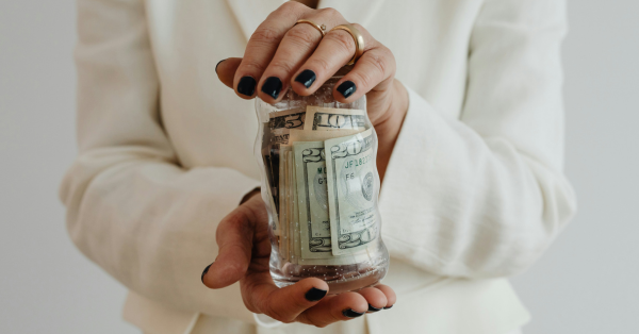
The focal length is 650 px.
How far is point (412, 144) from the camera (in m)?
0.463
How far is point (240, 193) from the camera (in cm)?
51.8
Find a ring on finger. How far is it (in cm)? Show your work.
Location: (357, 40)
Endpoints: (347, 24), (359, 56)
Span in the image = √((359 - 347)² + (56 - 24)²) = 34 px
Actual span ≈ 1.8 cm
Distance from the camera = focal length · actual span / span in the image = 650 · 1.8 / 34 = 34.4 cm
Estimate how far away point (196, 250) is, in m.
0.527
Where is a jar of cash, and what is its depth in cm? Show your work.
Location: (322, 189)
Endpoints: (305, 98), (339, 291)
Span in the image = √((339 - 305)² + (291 - 98)²) = 196 px
Actual span ≈ 11.5 cm
Distance from the camera = focal length · actual span / span in the image = 650 · 11.5 / 196 = 38.1 cm
